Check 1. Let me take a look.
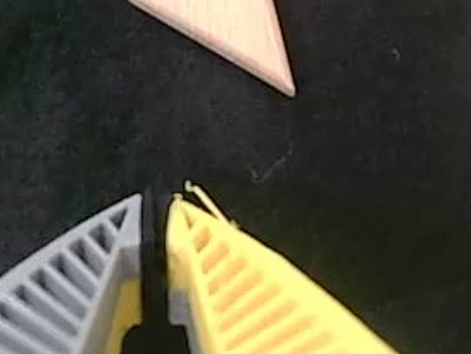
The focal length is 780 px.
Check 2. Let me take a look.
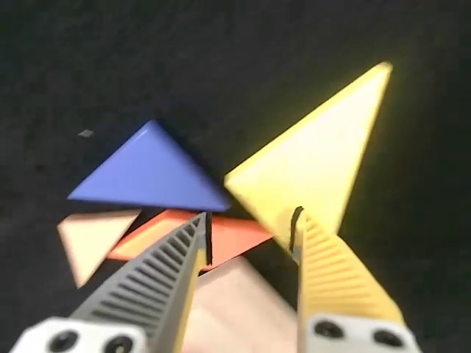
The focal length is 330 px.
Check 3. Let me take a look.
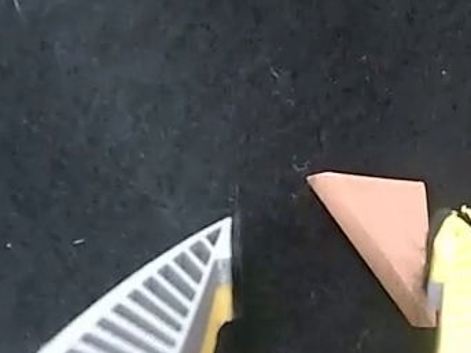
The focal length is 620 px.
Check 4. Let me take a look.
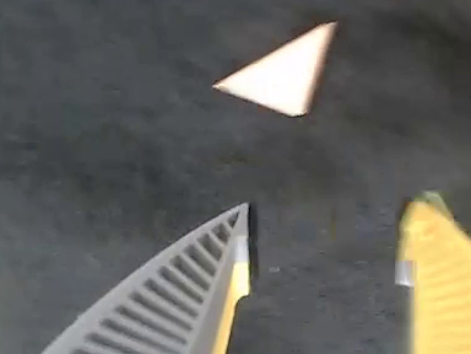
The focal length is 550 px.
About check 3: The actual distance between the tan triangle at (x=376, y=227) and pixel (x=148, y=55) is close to 3.1 inches.
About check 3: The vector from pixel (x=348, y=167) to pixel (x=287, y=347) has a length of 2.0 inches.
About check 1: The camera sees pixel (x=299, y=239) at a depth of 5.7 inches.
